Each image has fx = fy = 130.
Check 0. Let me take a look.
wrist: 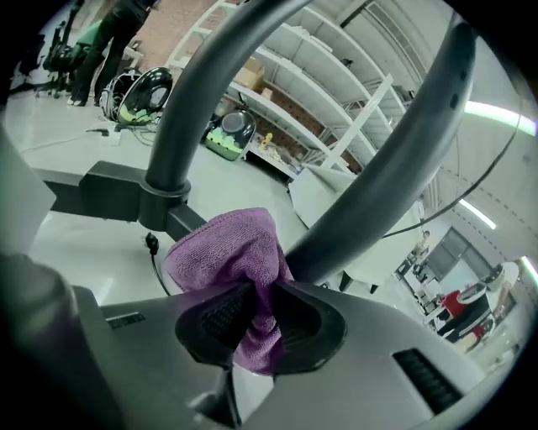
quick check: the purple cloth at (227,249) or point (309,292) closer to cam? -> point (309,292)
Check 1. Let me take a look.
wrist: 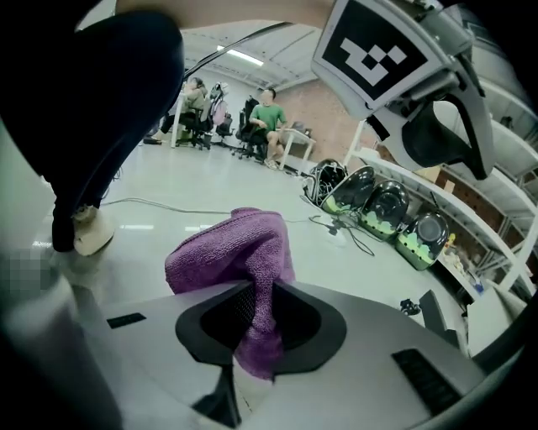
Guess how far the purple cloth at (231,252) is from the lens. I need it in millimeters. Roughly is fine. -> 88 millimeters
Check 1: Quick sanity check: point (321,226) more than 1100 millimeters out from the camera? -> no
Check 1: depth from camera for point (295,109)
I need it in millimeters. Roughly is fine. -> 2688 millimeters
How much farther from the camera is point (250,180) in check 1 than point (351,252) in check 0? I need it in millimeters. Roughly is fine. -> 840 millimeters
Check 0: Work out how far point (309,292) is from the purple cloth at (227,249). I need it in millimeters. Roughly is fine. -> 69 millimeters
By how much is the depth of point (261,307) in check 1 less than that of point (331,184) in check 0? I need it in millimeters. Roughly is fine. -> 915 millimeters
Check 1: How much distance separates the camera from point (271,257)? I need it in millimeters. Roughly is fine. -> 95 millimeters
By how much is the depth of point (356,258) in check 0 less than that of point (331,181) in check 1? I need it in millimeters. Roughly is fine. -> 776 millimeters
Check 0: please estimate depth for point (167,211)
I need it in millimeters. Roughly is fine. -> 132 millimeters
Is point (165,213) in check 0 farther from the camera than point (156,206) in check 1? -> no
